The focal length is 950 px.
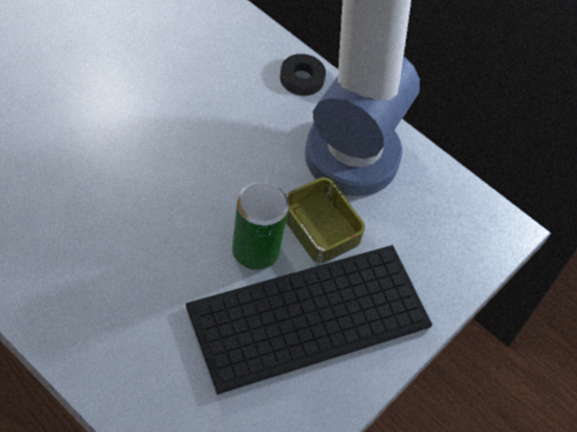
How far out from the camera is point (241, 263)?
128.4 centimetres

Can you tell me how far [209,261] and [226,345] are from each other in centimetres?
13.7

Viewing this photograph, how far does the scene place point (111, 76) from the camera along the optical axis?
145.1 cm

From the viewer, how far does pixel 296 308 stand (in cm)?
124.7

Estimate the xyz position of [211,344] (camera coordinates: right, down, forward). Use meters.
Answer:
(-0.098, 0.163, 1.206)

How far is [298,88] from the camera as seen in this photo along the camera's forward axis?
4.778 ft

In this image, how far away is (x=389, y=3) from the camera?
3.645 ft

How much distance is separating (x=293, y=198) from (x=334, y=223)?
0.067 m

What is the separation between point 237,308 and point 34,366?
26.3 cm

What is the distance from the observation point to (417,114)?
1.928m

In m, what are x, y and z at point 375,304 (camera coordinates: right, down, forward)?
(0.116, 0.118, 1.264)

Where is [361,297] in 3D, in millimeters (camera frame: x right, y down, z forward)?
(97, 110, 1269)

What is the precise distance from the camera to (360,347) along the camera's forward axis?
1234 millimetres

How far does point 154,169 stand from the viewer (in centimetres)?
136.5

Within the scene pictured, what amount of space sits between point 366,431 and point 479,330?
0.379 metres

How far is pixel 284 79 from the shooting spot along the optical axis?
1.463m

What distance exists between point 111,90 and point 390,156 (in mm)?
433

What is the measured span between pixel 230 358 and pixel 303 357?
9.3 cm
